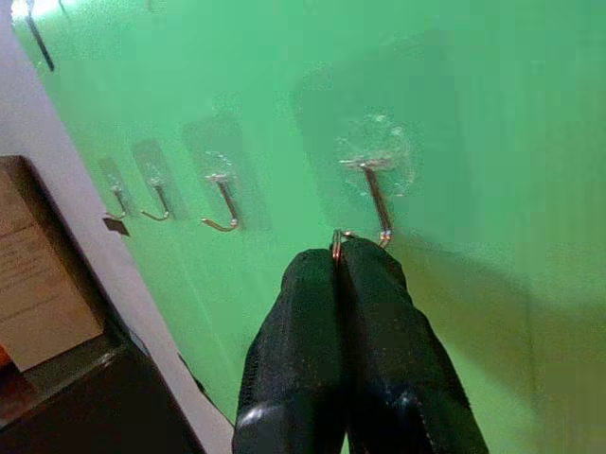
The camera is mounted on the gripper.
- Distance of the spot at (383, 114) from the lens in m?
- I'd say 0.097 metres.
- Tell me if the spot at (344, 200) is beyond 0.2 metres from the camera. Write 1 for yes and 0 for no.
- 0
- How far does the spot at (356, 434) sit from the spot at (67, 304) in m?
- About 0.885 metres apart.
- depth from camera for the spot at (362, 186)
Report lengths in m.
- It's about 0.112 metres away.
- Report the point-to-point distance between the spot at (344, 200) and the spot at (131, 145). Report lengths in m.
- 0.189 metres
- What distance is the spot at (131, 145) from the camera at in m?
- Approximately 0.254 metres.
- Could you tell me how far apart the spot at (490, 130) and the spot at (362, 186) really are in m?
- Somewhere around 0.040 metres.
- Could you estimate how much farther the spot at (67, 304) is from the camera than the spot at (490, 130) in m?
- About 0.708 metres.
